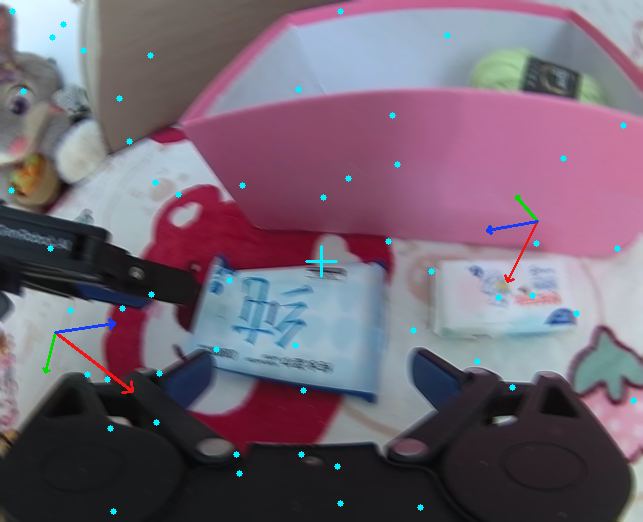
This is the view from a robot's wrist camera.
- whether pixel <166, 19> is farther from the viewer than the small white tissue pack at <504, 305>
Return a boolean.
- True
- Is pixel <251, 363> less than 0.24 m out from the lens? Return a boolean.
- True
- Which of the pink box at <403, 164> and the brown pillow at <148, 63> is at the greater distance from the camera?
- Looks like the brown pillow.
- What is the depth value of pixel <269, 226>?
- It's roughly 0.240 m from the lens.
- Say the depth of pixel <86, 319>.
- 0.249 m from the camera.
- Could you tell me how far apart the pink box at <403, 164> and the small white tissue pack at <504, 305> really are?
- 0.087 m
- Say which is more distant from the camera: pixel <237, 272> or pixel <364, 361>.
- Pixel <237, 272> is deeper.
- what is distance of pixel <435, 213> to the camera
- Looks like 0.177 m.
